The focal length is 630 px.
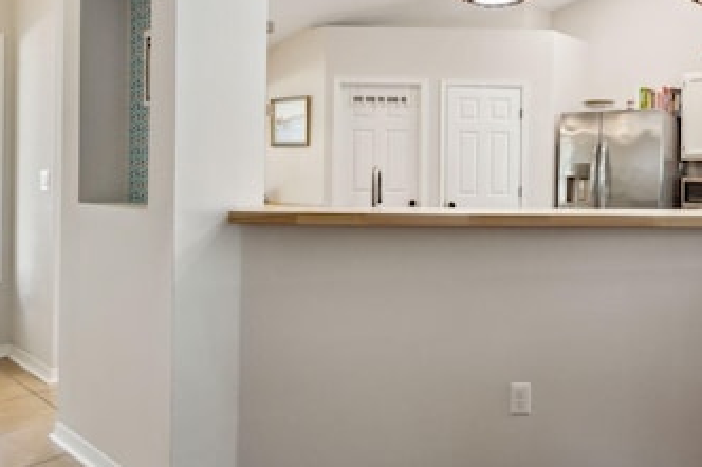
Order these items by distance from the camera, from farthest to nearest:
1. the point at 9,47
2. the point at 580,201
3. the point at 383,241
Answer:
the point at 580,201 → the point at 9,47 → the point at 383,241

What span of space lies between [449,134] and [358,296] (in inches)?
146

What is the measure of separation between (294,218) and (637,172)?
13.2 feet

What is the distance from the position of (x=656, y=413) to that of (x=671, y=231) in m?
0.68

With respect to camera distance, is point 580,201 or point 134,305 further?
point 580,201

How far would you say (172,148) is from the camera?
2.16 meters

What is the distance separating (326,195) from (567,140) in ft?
7.41

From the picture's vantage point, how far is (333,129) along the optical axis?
5.71 meters

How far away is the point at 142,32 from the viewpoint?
2782 mm

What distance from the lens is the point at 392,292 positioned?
2321 millimetres

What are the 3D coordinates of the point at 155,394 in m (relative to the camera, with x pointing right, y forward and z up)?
(-0.68, 2.33, -0.55)

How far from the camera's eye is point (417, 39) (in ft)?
18.5

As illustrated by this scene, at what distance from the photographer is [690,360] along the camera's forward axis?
231 cm

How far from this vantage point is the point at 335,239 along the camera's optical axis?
2304 mm

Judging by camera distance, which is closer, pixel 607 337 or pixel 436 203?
pixel 607 337

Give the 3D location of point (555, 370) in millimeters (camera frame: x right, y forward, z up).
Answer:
(752, 2331, -496)

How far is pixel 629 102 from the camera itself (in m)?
5.85

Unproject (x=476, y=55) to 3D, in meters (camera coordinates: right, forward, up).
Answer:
(1.17, 5.67, 1.66)

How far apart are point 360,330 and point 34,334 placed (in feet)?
7.98

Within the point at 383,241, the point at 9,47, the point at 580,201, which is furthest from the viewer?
the point at 580,201

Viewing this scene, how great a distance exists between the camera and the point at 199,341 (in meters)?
2.28

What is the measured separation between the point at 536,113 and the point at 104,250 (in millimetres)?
4298

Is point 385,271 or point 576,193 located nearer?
point 385,271
